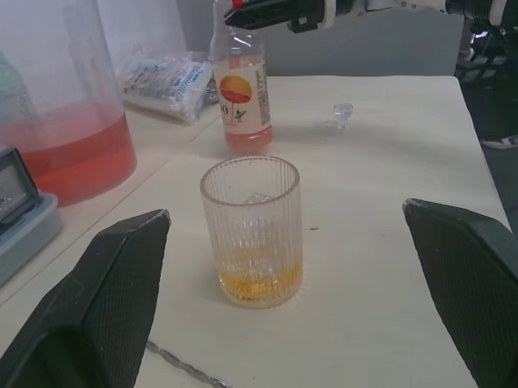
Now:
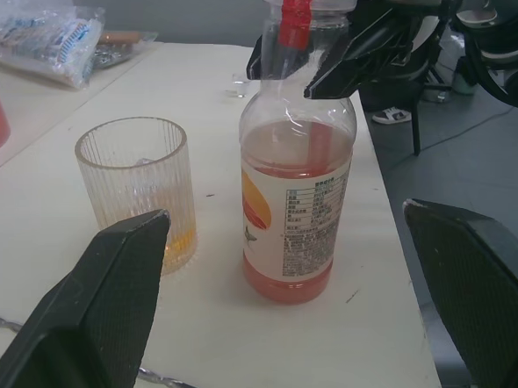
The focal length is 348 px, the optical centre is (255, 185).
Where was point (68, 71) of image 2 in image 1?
[184, 108]
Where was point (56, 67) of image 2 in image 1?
[174, 105]
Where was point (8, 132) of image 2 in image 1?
[135, 164]
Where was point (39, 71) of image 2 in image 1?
[160, 109]
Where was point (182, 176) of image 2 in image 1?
[293, 213]
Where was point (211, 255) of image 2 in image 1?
[316, 291]
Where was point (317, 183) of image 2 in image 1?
hidden
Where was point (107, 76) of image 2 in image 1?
[215, 111]
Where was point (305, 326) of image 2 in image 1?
[421, 379]
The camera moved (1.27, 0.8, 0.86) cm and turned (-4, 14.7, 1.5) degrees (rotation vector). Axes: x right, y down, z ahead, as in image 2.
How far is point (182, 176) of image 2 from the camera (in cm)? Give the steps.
Same point in image 1: (293, 213)
Lens distortion: small
Without the rotation = (293, 213) rotated by (4, -14.7, -1.5) degrees = (204, 189)
Disparity in x = 204 - 182 = 22 px
Pixels from centre = 204 - 255 = -51 px
Depth = (focal length * move right - pixels from centre * move ahead) / disparity = (348 * 1.27 - (-51) * 0.86) / 22 = (441.96 - (-43.86)) / 22 = 485.82 / 22 = 22.1 cm
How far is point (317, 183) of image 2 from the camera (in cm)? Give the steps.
Same point in image 1: hidden, so can't triangulate
Estimated depth ≈ 17.6 cm
